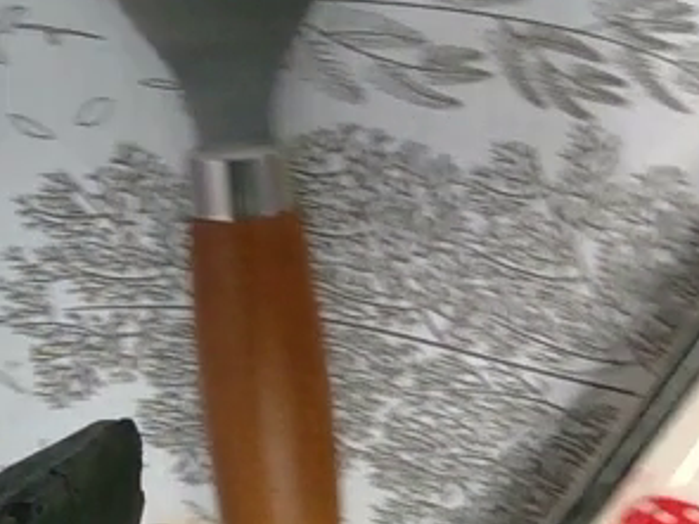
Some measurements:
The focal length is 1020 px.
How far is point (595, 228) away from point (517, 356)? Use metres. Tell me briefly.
Straight line: 0.031 m.
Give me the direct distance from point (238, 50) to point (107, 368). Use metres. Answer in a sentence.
The distance is about 0.071 m.
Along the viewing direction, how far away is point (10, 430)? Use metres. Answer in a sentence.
I'd estimate 0.217 m.
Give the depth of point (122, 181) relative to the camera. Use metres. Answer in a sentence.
It's roughly 0.199 m from the lens.
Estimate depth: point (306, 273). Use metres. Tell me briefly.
Depth: 0.189 m.
